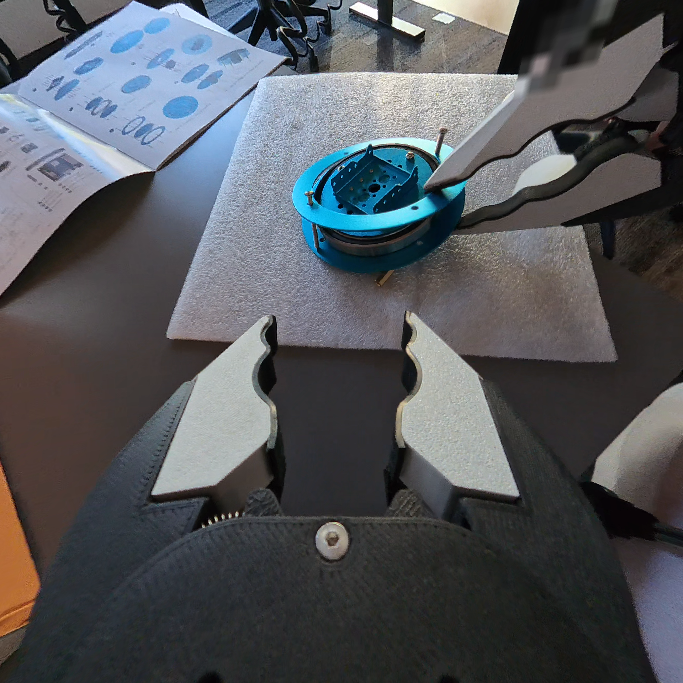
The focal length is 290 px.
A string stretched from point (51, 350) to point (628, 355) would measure 0.385 m.
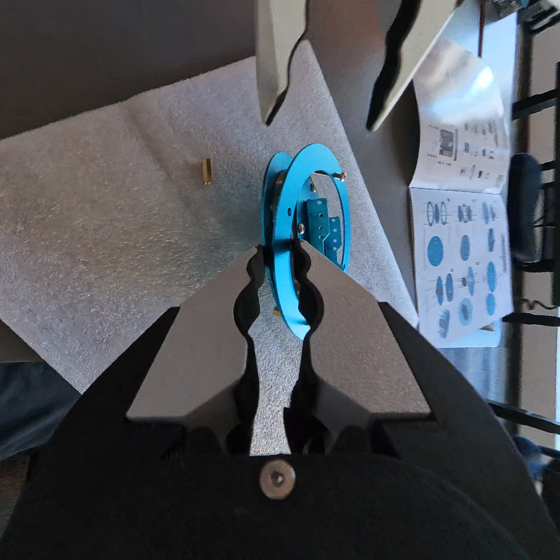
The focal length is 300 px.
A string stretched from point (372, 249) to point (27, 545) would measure 0.297 m.
